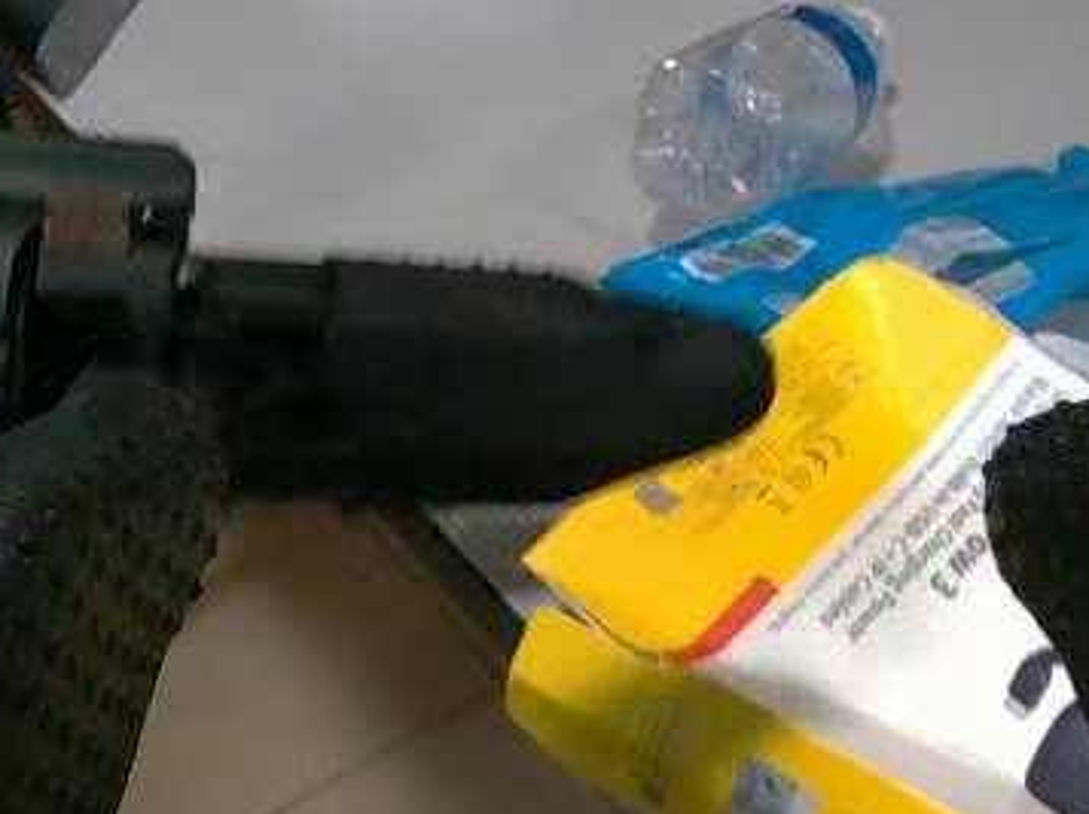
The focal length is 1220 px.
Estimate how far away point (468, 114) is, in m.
0.413
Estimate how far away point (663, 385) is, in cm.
14.5
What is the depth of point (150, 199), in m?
0.148
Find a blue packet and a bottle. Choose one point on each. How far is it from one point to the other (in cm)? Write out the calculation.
Blue packet: pixel (1035, 239), depth ~ 32.0 cm
Bottle: pixel (758, 111), depth ~ 33.8 cm
Gap across the image ~ 7.9 cm
Depth gap = 33.8 - 32.0 = 1.8 cm
Straight-line distance = sqrt(gap across the image**2 + depth gap**2) = sqrt(7.9**2 + 1.8**2) = 8.1 cm
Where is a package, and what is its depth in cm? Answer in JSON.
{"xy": [812, 681], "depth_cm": 20.6}
